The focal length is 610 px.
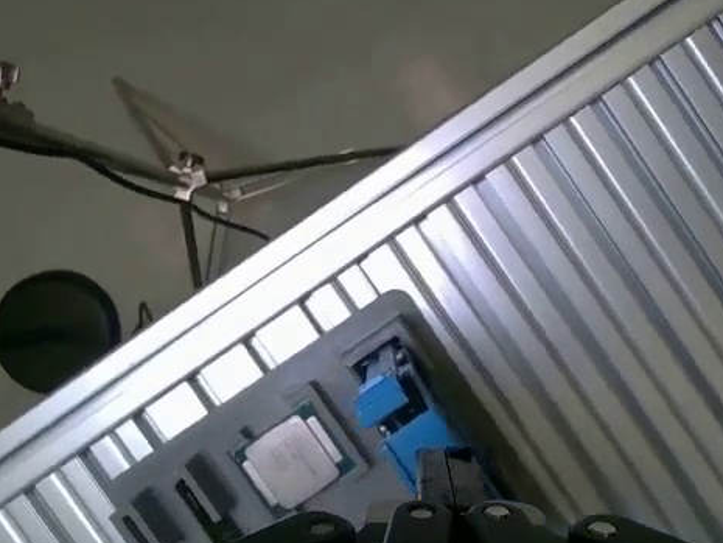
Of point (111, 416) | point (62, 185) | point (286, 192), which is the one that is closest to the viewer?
point (111, 416)

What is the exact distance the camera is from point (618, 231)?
0.34 metres

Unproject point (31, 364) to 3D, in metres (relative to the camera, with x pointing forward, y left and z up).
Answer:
(1.220, 0.642, -0.183)

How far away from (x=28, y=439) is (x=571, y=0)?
3.769 feet

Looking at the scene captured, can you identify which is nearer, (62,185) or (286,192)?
(286,192)

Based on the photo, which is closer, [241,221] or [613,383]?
[613,383]

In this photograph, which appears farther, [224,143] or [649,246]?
[224,143]

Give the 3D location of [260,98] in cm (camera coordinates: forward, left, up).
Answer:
(117.1, 19.0, 32.7)

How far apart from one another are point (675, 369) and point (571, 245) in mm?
94

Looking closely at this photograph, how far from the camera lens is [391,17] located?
1157 millimetres

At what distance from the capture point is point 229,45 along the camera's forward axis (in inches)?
46.08

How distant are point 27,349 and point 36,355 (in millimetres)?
22

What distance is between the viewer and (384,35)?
3.798ft

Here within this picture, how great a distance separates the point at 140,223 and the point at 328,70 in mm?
473

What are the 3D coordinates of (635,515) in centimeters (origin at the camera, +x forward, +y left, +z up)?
(33.9, -15.9, -14.1)

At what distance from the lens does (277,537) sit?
3.70 inches

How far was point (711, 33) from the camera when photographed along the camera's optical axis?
1.095ft

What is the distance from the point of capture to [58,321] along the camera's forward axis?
121.5cm

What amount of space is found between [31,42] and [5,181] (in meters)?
0.27

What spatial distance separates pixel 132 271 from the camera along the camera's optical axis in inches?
48.36

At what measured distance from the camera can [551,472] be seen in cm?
34.3

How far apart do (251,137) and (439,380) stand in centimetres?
92.3

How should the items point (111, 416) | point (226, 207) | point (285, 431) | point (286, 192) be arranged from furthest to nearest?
1. point (286, 192)
2. point (226, 207)
3. point (111, 416)
4. point (285, 431)
